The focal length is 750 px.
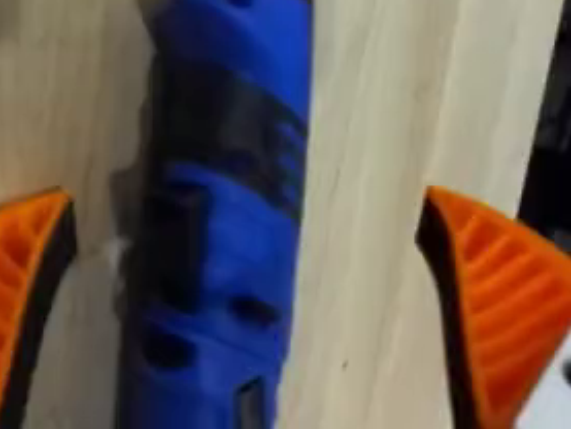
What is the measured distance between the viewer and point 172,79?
196 mm

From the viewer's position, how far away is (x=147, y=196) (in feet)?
0.695

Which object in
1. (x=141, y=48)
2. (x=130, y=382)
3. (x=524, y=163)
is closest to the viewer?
(x=141, y=48)

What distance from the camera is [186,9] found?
18.6 centimetres

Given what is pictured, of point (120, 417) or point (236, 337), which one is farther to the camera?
point (120, 417)

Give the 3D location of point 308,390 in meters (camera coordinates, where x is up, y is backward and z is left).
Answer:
(-0.075, -0.328, -0.009)

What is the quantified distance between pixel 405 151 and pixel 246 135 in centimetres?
13.0

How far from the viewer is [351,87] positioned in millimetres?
274

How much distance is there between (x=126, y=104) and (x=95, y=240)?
41mm

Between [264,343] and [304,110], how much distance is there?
6.8cm

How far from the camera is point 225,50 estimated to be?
0.188 metres

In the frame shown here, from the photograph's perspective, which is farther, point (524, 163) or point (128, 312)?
point (524, 163)

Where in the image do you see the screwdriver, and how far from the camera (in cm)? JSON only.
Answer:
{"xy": [219, 219], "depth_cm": 19.6}

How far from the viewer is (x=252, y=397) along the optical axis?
0.222 metres

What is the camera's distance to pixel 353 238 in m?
0.309

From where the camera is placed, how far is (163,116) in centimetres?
20.1

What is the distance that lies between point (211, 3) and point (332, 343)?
0.183 metres

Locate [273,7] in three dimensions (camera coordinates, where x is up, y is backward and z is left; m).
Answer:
(0.053, -0.189, 0.003)
